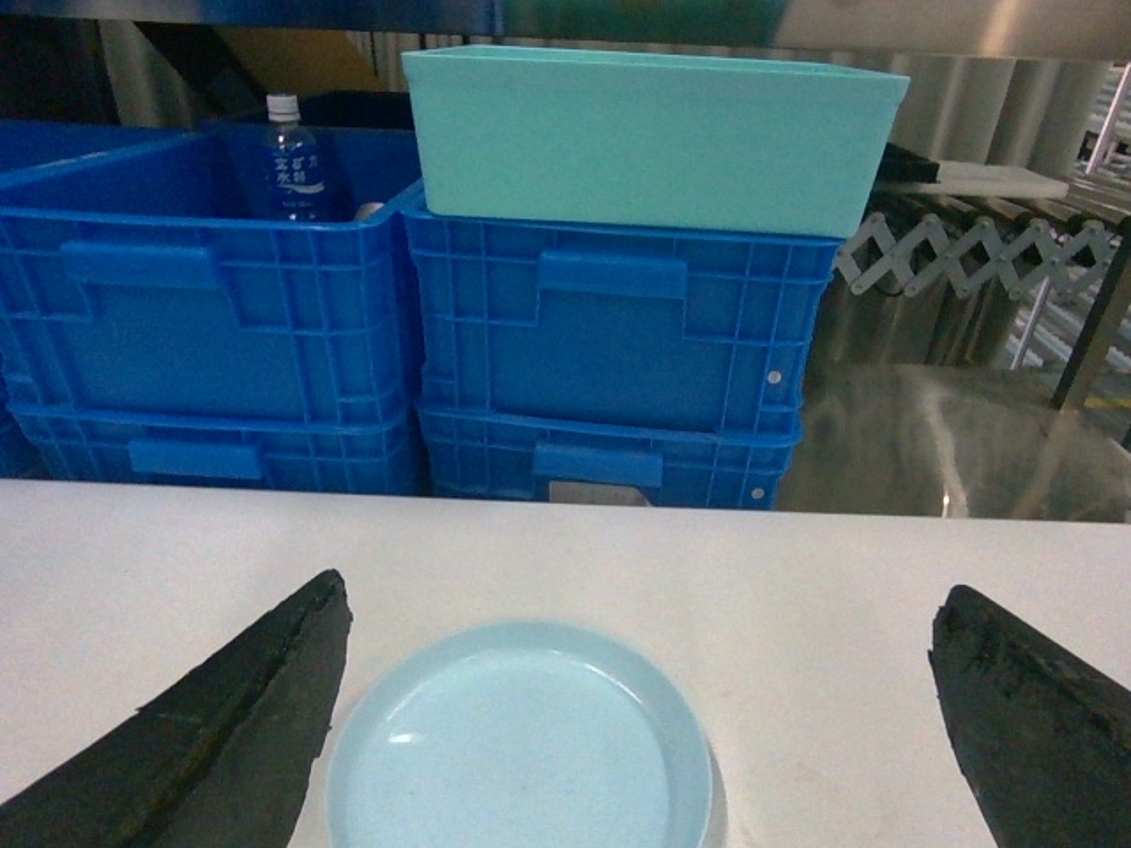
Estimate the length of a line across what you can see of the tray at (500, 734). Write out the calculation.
Real size ~ 18.7 cm
Opposite edges: (340, 734), (702, 734)
Apparent size = 702 - 340 = 362 px
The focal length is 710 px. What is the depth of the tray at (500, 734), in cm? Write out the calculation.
Depth = focal length * real size / apparent size = 710 * 18.7 / 362 = 36.7 cm
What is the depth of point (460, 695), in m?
0.398
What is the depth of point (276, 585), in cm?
47.2
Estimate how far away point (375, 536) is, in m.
0.519
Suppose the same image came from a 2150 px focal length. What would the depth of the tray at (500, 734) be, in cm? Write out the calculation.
Depth = focal length * real size / apparent size = 2150 * 18.7 / 362 = 111.1 cm
